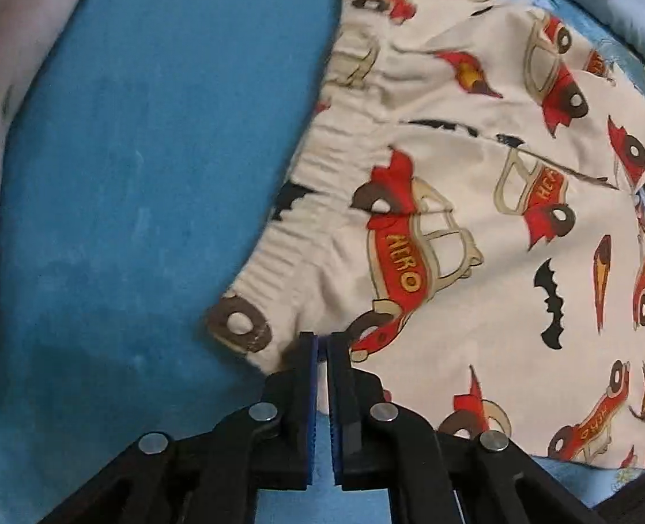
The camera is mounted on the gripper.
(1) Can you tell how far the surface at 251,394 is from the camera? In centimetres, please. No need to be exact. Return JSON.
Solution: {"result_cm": 15}
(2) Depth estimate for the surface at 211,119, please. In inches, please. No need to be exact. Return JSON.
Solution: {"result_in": 6}
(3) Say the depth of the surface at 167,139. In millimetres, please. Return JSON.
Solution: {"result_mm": 158}
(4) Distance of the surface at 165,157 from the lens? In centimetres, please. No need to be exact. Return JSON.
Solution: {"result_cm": 16}
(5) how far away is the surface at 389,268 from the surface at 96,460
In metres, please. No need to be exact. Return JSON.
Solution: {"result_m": 0.18}
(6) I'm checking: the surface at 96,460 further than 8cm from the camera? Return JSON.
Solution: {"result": true}
